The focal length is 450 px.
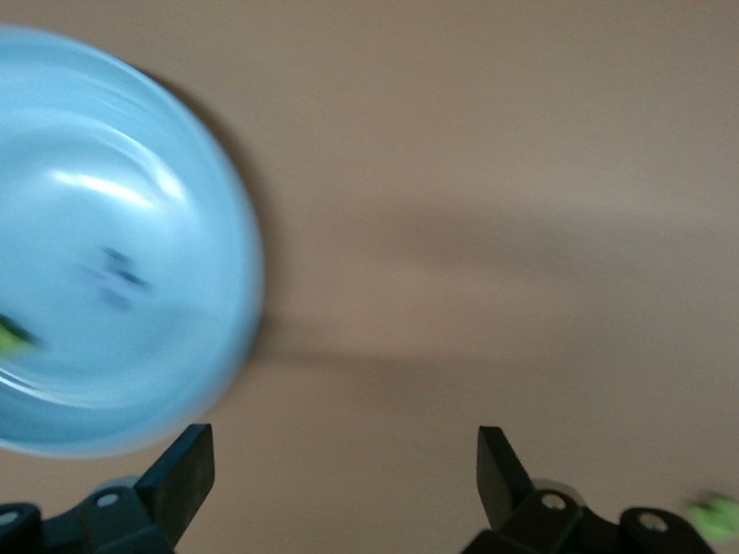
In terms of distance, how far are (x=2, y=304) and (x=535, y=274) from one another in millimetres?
286

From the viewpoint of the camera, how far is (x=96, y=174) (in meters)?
0.224

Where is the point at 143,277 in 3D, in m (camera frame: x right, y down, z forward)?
(-0.121, -0.002, 0.235)

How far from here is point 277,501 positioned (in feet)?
0.877

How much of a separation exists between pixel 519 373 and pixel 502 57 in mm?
171

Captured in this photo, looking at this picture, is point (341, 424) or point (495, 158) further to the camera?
point (341, 424)

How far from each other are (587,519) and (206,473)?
0.112 metres

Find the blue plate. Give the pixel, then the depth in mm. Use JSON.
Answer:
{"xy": [104, 231], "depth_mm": 230}

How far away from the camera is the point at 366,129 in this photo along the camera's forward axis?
0.752 ft

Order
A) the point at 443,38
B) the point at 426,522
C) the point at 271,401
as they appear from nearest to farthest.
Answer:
the point at 443,38 < the point at 271,401 < the point at 426,522

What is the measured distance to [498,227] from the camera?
241 mm

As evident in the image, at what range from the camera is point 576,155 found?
0.236 metres

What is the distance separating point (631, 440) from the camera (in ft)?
0.888

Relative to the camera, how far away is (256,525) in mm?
270

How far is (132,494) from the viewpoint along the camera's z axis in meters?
0.108

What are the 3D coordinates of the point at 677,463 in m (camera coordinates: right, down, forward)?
(0.189, 0.113, 0.275)

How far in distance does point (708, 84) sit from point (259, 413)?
30.0 cm

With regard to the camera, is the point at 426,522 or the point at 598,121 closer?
the point at 598,121
